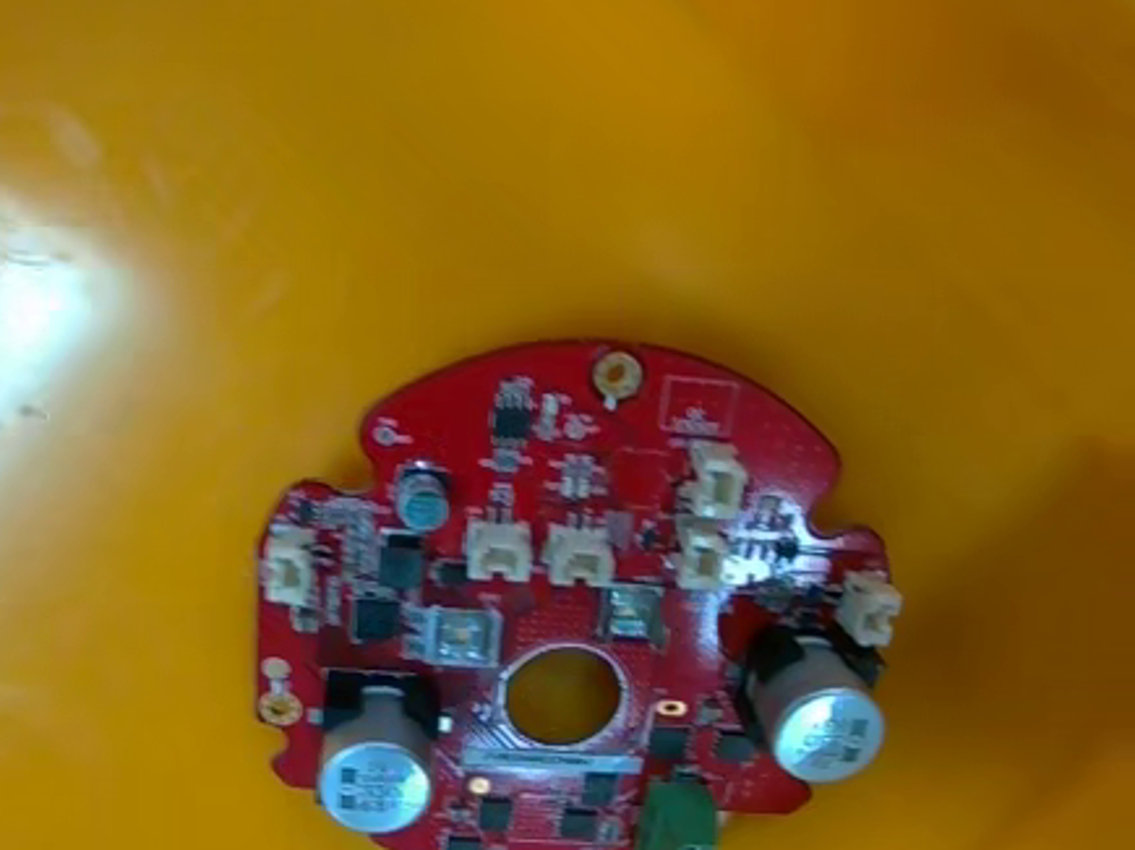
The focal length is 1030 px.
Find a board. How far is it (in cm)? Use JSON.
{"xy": [567, 616], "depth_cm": 14.8}
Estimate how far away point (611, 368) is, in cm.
13.2
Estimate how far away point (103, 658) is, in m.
0.159
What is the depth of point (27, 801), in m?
0.165
